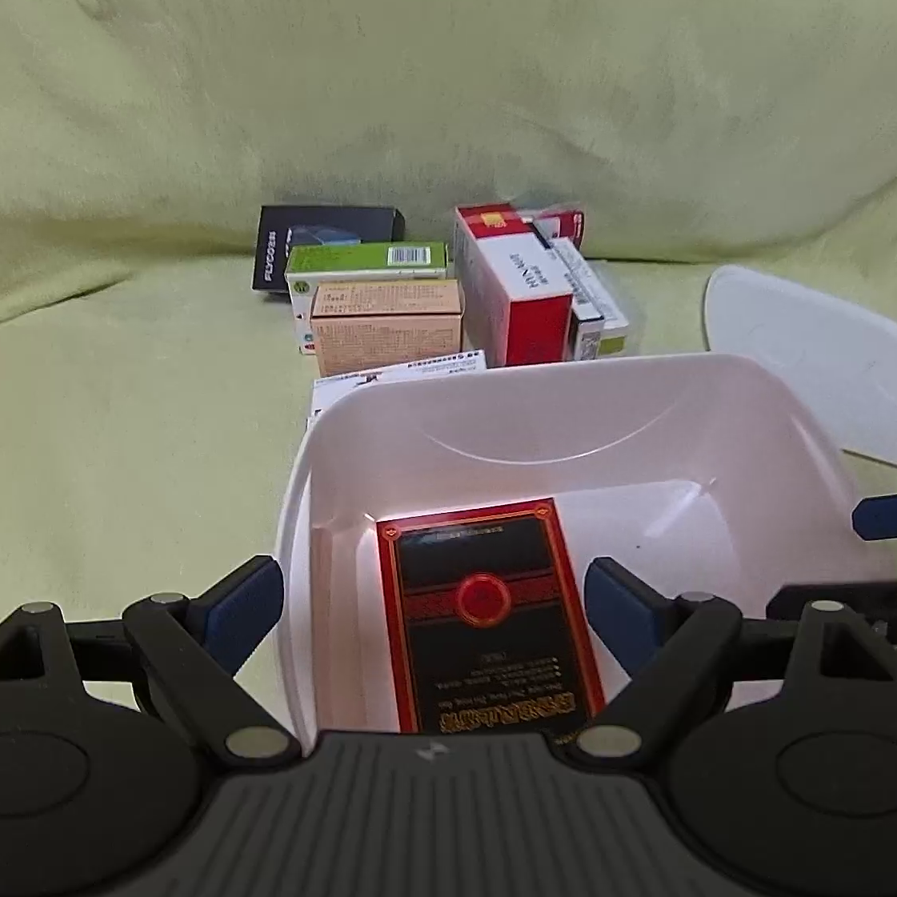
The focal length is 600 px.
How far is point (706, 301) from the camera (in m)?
0.521
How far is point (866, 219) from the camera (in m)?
0.524
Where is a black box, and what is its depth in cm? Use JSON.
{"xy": [285, 225], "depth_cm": 49.6}
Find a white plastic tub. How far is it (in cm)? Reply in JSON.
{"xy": [690, 470], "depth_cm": 38.5}
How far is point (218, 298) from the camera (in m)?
0.555
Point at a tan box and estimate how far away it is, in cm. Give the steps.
Location: (365, 326)
Endpoints: (312, 331), (462, 308)
Size in pixels = √((462 − 312)² + (331 − 308)²) = 152 px
Physical size ≈ 10.6 cm
Depth = focal length × physical size / size in pixels = 600 × 10.6 / 152 = 41.8 cm
